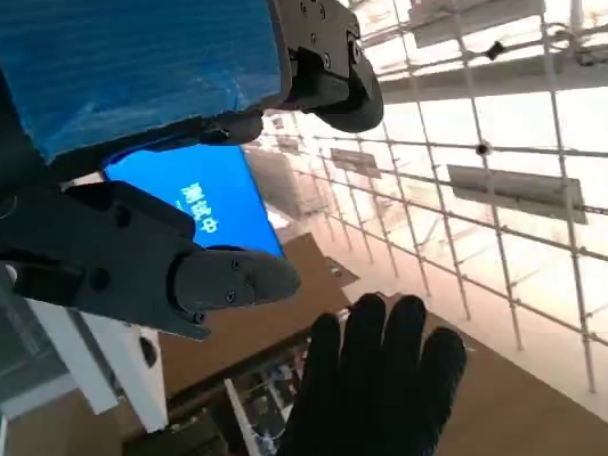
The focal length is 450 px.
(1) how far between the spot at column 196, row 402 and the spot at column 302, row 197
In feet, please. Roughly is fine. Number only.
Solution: 10
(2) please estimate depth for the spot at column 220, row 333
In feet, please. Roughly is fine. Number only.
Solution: 12
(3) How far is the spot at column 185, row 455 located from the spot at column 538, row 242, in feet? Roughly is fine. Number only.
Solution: 10
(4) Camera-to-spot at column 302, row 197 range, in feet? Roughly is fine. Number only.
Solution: 19
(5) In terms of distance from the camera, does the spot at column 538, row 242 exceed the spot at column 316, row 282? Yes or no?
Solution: No
